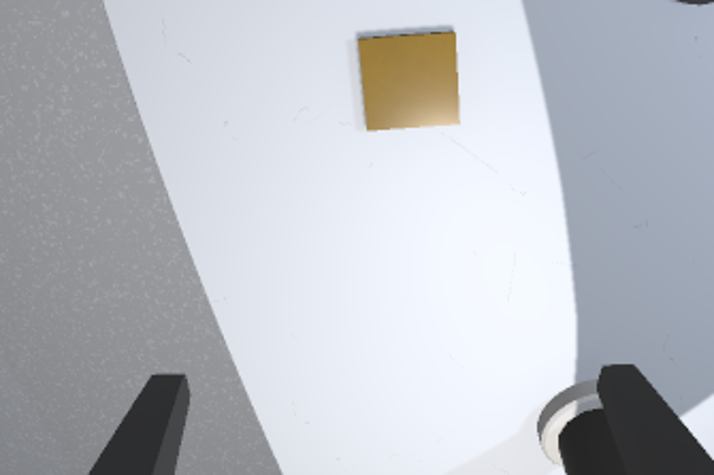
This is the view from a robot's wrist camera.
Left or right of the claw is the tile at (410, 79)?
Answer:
The tile at (410, 79)? right.
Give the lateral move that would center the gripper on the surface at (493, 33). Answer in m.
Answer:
From here, 0.079 meters right.
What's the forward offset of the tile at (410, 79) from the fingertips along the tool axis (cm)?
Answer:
Close to 27.2 centimeters.
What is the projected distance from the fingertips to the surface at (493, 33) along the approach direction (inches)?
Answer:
It's 10.9 inches.
